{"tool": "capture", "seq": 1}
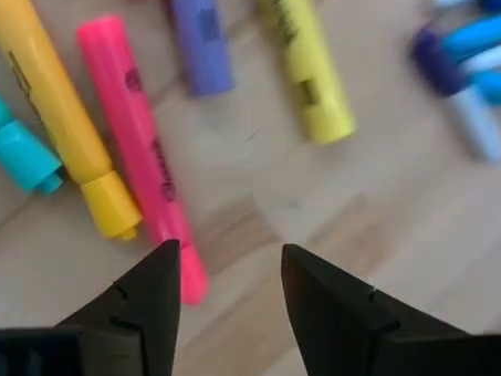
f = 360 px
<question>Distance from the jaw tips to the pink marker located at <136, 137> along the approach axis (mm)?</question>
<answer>40 millimeters</answer>
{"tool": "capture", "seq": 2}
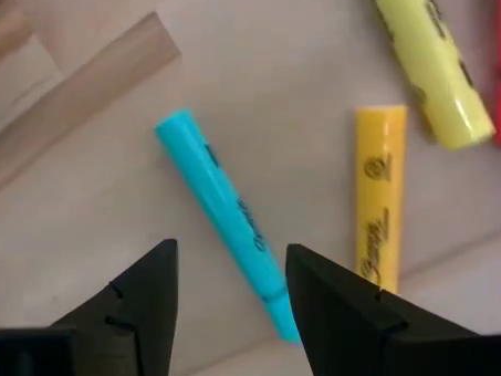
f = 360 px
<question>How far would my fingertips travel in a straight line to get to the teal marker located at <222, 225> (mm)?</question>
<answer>49 millimeters</answer>
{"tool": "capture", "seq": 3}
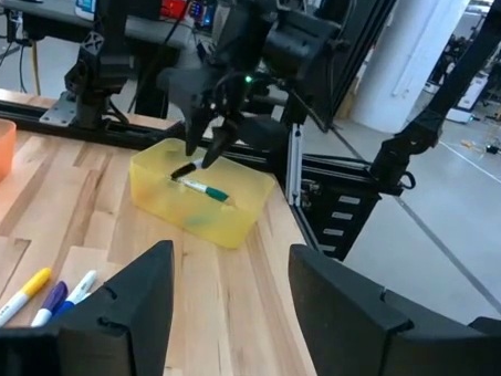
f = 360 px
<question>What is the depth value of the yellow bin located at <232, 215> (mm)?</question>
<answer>455 millimeters</answer>
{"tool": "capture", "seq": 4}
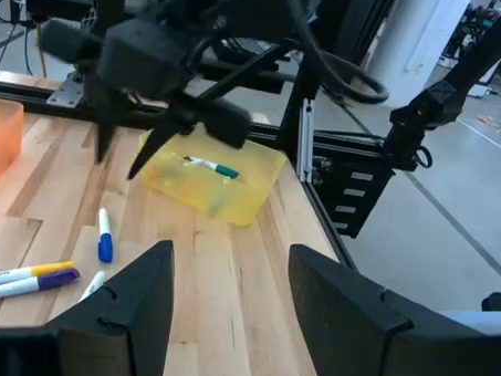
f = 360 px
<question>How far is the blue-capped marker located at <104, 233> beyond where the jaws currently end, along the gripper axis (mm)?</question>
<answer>262 millimeters</answer>
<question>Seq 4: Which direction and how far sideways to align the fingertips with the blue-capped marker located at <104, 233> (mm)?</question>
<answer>left 121 millimeters</answer>
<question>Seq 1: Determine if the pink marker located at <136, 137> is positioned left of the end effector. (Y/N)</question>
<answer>Y</answer>
